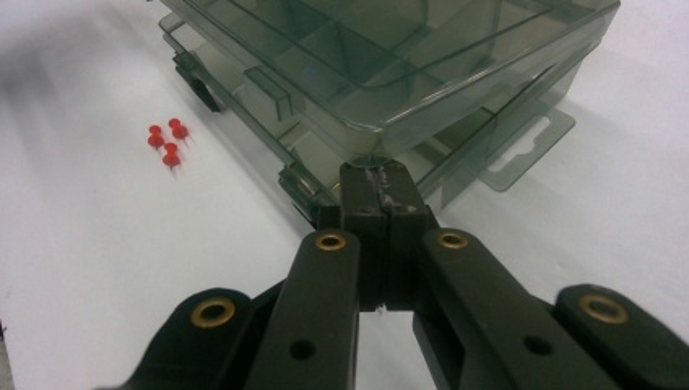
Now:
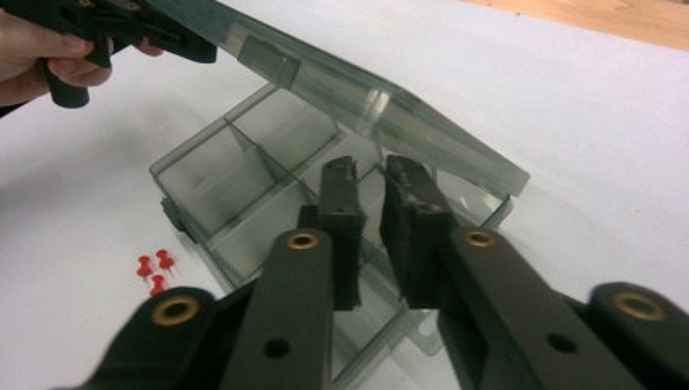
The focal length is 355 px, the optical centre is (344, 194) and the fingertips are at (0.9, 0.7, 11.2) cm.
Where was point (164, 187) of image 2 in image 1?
[176, 39]
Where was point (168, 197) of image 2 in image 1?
[182, 50]
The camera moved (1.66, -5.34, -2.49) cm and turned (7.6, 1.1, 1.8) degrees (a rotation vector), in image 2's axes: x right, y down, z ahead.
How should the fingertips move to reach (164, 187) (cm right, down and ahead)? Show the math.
Same point in image 1: (176, 39)
Lens distortion: small
Without the rotation = (176, 39) rotated by (-7.6, -1.1, -1.8) degrees = (172, 96)
Shift in y = 96 - 187 = -91 px
Pixels from centre = 96 - 194 = -98 px
Depth = (focal length * move down - pixels from centre * move ahead) / shift = (355 * (-5.34) - (-98) * (-2.49)) / (-91) = (-1895.7 - 244.02) / (-91) = -2139.72 / (-91) = 23.5 cm
Right of the camera = (x - centre x) * depth / focal length = (164 - 344) * 23.5 / 355 = -11.9 cm
Down from the camera = (y - centre y) * depth / focal length = (187 - 194) * 23.5 / 355 = -0.5 cm
Offset = (right, down, depth) - fingertips = (-11.9, -0.5, 23.5) - (0.9, 0.7, 11.2) = (-12.8, -1.2, 12.3) cm
Would the fingertips close on that exact spot? no
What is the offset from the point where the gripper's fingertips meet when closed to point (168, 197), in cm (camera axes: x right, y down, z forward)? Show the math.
Same point in image 1: (182, 50)
Lens distortion: small
Without the rotation = (182, 50) rotated by (-7.6, -1.1, -1.8) degrees = (177, 106)
Shift in y = 106 - 197 = -91 px
Pixels from centre = 106 - 194 = -88 px
Depth = (focal length * move down - pixels from centre * move ahead) / shift = (355 * (-5.34) - (-88) * (-2.49)) / (-91) = (-1895.7 - 219.12) / (-91) = -2114.82 / (-91) = 23.2 cm
Right of the camera = (x - centre x) * depth / focal length = (168 - 344) * 23.2 / 355 = -11.5 cm
Down from the camera = (y - centre y) * depth / focal length = (197 - 194) * 23.2 / 355 = 0.2 cm
Offset = (right, down, depth) - fingertips = (-11.5, 0.2, 23.2) - (0.9, 0.7, 11.2) = (-12.4, -0.5, 12.0) cm
Would the fingertips close on that exact spot? no
